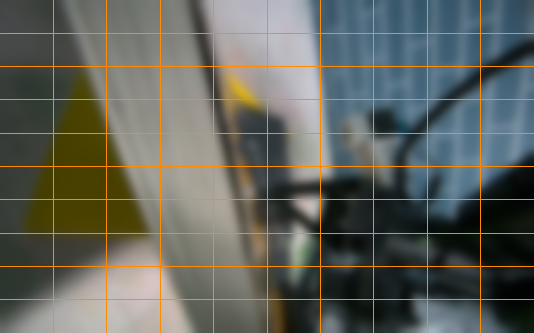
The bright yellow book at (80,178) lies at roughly 10.7 cm from the camera.
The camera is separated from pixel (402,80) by 44.2 cm.
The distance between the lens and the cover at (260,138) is 17.1 cm.
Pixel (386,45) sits 43.7 cm from the camera.
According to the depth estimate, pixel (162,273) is 14.6 cm from the camera.
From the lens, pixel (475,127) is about 40.4 cm away.
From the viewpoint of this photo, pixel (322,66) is 52.5 cm away.
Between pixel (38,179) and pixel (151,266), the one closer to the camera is pixel (38,179).
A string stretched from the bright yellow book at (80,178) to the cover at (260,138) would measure 12.6 cm.
